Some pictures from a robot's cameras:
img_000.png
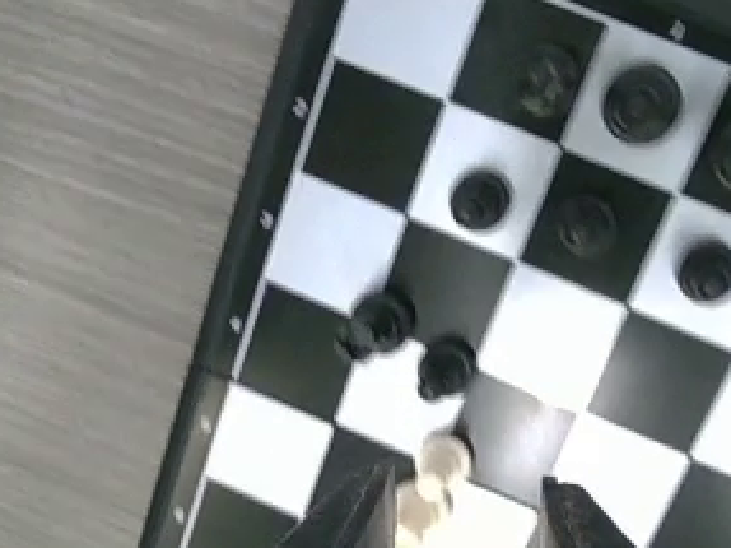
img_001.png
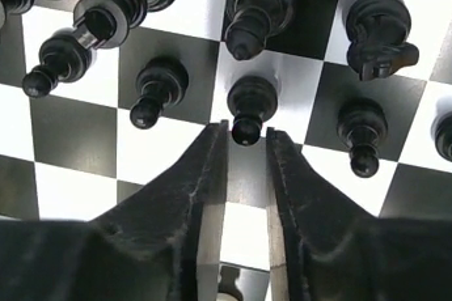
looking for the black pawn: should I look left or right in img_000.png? right
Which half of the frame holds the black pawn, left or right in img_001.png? right
